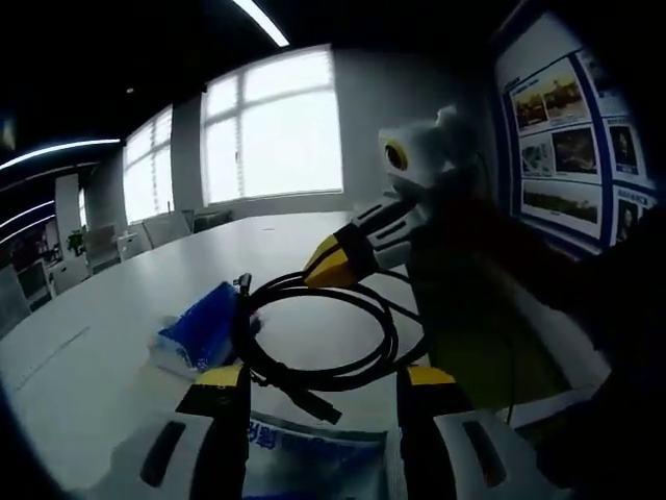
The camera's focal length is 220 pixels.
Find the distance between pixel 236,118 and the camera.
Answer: It's 203.9 centimetres away.
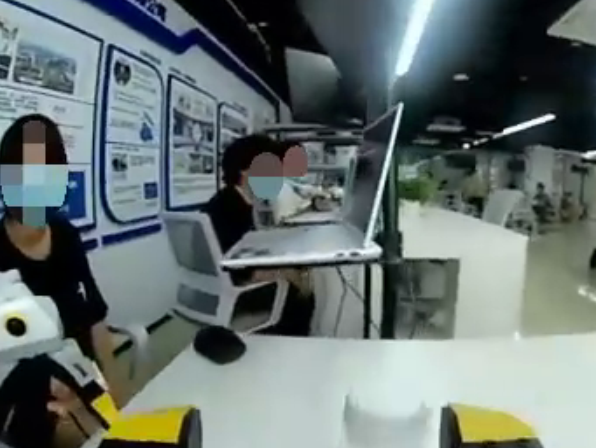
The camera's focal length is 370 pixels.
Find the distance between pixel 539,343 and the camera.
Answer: It's 48.9 centimetres away.
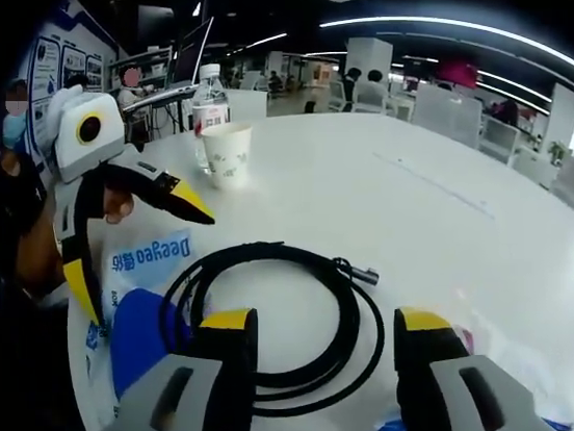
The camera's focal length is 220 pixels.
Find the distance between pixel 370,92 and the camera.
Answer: It's 250.5 centimetres away.
